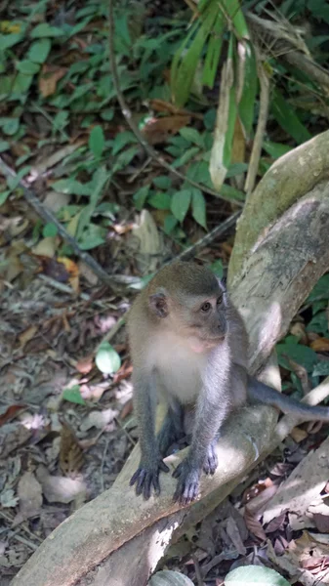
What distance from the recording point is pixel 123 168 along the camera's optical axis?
625cm

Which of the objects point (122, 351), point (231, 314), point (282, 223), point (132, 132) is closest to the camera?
point (231, 314)

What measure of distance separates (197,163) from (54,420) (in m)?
2.38

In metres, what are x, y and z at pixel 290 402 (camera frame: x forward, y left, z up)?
(3.70, -0.66, -0.57)

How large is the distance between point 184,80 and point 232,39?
69cm

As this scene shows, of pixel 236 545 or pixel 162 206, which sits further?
pixel 162 206

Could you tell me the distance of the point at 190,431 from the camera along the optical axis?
12.3 feet

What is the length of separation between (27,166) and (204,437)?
4.23 meters

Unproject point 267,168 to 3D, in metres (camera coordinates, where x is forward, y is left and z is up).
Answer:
(5.37, -0.78, 0.94)

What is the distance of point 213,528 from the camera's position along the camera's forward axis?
394 cm

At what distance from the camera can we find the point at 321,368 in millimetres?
4336

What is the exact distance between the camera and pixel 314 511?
147 inches

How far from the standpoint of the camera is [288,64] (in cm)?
548

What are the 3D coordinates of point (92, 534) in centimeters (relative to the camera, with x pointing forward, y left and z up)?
(279, 29, -95)

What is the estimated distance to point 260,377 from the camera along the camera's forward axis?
159 inches

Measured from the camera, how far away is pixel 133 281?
562 cm

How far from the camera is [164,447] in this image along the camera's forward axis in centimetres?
374

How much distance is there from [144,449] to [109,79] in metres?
4.33

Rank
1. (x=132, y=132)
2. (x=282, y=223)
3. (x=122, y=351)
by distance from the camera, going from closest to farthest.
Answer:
(x=282, y=223) < (x=122, y=351) < (x=132, y=132)

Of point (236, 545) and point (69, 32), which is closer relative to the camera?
point (236, 545)

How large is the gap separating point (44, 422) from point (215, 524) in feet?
4.77

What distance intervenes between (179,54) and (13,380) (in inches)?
105

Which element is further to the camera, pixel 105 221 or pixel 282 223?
pixel 105 221
